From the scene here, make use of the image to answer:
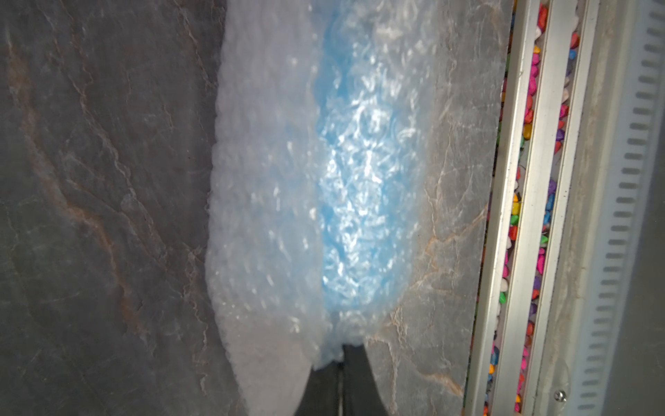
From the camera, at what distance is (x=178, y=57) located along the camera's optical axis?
135 millimetres

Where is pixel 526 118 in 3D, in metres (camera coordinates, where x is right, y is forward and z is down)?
(0.143, 0.174, -0.061)

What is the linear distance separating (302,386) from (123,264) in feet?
0.425

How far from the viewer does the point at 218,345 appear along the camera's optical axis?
6.24 inches

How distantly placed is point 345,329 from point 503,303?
6.86 inches

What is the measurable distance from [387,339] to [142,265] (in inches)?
6.81

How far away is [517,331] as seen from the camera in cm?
19.2

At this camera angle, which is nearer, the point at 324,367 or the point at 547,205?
the point at 324,367

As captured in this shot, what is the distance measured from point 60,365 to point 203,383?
0.284ft

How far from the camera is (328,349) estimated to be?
0.246 feet

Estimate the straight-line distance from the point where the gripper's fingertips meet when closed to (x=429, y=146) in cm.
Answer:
12.7

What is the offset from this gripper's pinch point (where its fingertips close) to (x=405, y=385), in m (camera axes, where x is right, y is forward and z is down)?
(0.055, 0.085, 0.080)

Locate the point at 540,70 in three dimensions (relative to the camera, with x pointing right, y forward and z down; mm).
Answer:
(151, 170, -92)

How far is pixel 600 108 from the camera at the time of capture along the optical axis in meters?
0.176

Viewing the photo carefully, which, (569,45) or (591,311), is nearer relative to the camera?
(569,45)

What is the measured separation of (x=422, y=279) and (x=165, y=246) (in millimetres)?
175

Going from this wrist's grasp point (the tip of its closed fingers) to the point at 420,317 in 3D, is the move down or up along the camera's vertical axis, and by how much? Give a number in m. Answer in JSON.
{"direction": "down", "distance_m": 0.028}

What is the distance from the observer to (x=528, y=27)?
163 millimetres

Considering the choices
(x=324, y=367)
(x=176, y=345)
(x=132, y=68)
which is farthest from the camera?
(x=176, y=345)

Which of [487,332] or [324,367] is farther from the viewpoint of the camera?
[487,332]

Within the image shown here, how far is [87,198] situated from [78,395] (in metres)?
0.121

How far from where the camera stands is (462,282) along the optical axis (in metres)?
0.176

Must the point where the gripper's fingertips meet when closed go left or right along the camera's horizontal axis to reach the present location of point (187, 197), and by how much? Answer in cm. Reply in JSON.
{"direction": "left", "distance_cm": 9.1}

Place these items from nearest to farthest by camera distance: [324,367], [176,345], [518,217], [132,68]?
[324,367]
[132,68]
[176,345]
[518,217]

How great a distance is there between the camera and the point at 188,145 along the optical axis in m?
0.141

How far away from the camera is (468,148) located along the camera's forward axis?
164 millimetres

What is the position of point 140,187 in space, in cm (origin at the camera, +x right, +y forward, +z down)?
(-11.8, 14.1, -1.0)
